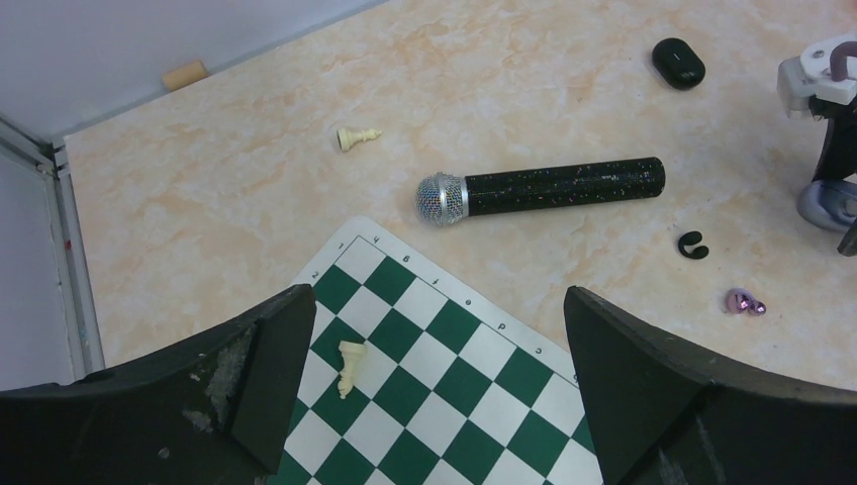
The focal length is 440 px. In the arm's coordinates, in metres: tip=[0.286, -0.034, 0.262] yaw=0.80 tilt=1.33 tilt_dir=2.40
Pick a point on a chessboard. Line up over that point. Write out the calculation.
Chessboard: at (459, 413)
Going straight down, the gripper lands at: (465, 393)
Gap right in the picture ≈ -0.005 m
Gap up in the picture ≈ -0.016 m
Picture right, in the arm's axes = (cos(yaw), sin(yaw)) = (cos(0.80), sin(0.80)) = (0.697, 0.717)
Picture up, in the arm's axes = (-sin(yaw), cos(yaw)) = (-0.717, 0.697)
Move = gap right · picture right + gap up · picture up = -0.005 · (0.697, 0.717) + (-0.016) · (-0.717, 0.697) = (0.008, -0.015) m
New position = tip + move = (0.286, -0.034) + (0.008, -0.015) = (0.294, -0.049) m
Distance to move = √(0.008² + (-0.015)²) = 0.017 m
Lined up already (within 0.02 m)? 0.017 < 0.02, so yes
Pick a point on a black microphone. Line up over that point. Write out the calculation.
Black microphone: at (454, 197)
Going straight down, the gripper lands at: (465, 393)
Gap right in the picture ≈ -0.004 m
Gap up in the picture ≈ 0.162 m
Picture right, in the arm's axes = (cos(yaw), sin(yaw)) = (cos(0.80), sin(0.80)) = (0.697, 0.717)
Picture up, in the arm's axes = (-sin(yaw), cos(yaw)) = (-0.717, 0.697)
Move = gap right · picture right + gap up · picture up = -0.004 · (0.697, 0.717) + 0.162 · (-0.717, 0.697) = (-0.119, 0.110) m
New position = tip + move = (0.286, -0.034) + (-0.119, 0.110) = (0.167, 0.076) m
Distance to move = √((-0.119)² + 0.110²) = 0.162 m
Lined up already (within 0.02 m)? 0.162 ≥ 0.02, so no
